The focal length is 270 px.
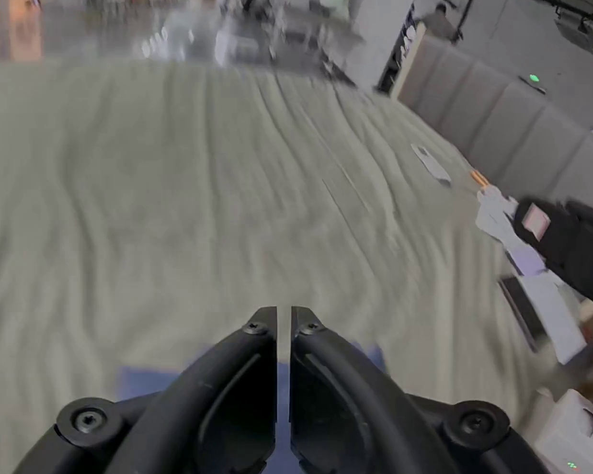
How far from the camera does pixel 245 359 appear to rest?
8.1cm

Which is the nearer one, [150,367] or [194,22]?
[150,367]

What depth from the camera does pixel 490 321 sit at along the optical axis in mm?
368

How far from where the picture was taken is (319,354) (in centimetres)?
8.2

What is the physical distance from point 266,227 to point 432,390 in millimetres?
299

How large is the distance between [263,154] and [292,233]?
187 mm

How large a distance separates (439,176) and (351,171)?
0.925 ft

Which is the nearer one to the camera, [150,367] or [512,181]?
[150,367]

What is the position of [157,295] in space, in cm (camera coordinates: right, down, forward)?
(-14.0, 6.4, 25.5)

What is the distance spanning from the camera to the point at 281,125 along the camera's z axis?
57.8 cm

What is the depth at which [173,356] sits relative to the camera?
0.223 m

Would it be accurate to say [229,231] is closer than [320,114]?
Yes

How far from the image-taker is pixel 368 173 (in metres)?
0.548

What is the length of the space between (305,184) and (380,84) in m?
2.645

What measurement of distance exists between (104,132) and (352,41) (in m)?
3.564

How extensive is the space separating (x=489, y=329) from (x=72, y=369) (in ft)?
1.745

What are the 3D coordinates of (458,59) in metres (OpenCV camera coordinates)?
(0.628, -0.637, 0.758)

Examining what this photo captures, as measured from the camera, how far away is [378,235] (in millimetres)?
428

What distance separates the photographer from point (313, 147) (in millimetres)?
551

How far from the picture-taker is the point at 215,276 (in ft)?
0.961

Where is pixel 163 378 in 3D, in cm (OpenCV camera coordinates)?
(-11.4, 13.0, 20.7)

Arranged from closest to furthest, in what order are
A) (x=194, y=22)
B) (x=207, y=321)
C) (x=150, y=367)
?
(x=150, y=367) → (x=207, y=321) → (x=194, y=22)

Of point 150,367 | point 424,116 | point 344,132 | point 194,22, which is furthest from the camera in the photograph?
point 194,22
